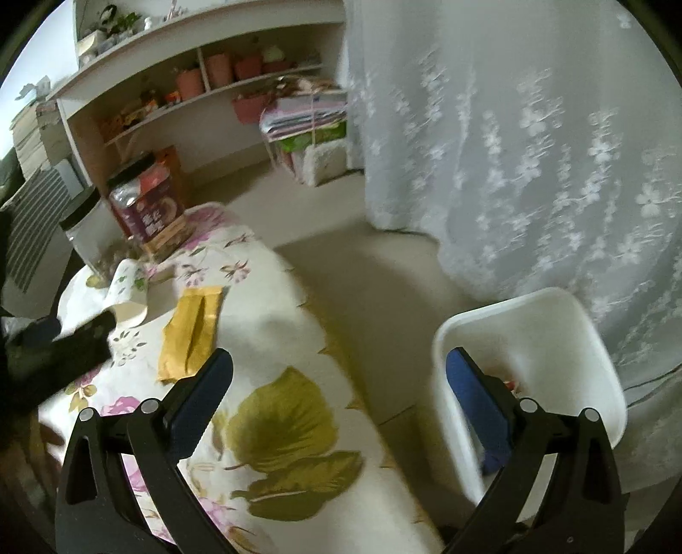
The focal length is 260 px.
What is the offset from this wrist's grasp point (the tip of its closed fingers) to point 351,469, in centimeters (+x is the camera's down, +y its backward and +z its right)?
(11.5, -3.8, 0.7)

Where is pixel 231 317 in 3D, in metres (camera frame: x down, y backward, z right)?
(0.044, -0.274, -0.124)

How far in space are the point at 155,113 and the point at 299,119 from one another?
0.58 metres

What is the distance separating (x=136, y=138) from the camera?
30.23 inches

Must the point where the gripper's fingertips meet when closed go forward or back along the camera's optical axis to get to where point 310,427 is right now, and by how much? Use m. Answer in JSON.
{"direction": "forward", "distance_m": 0.065}

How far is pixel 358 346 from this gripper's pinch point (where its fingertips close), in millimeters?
410

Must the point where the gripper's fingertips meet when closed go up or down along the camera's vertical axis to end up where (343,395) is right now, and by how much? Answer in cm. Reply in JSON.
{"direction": "down", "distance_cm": 6.6}

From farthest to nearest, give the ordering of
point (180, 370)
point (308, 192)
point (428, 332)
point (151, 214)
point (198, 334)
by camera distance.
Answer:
point (308, 192) > point (428, 332) > point (151, 214) > point (198, 334) > point (180, 370)

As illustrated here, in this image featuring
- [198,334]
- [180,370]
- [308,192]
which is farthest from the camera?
[308,192]

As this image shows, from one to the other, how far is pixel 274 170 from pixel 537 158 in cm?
106.9

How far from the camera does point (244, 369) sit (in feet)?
0.77

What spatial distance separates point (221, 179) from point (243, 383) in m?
1.19

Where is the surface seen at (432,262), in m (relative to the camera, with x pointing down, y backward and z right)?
(-0.040, -0.639, 0.232)

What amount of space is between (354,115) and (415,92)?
0.42 meters

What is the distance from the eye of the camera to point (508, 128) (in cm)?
27.2

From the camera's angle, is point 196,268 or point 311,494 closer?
point 311,494

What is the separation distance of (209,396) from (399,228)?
0.67 meters

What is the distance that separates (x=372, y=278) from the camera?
2.075 ft

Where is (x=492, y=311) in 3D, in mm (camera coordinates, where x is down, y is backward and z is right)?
(36, -251, 165)

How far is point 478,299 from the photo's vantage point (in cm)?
51.7

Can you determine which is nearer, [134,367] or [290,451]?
[290,451]

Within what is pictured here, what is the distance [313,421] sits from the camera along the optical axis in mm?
198

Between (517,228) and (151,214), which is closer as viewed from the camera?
(151,214)

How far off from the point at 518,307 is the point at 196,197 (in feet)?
4.09

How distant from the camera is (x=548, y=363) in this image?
291 mm

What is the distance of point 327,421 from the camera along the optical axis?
197 millimetres

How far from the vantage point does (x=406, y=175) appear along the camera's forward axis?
1.864ft
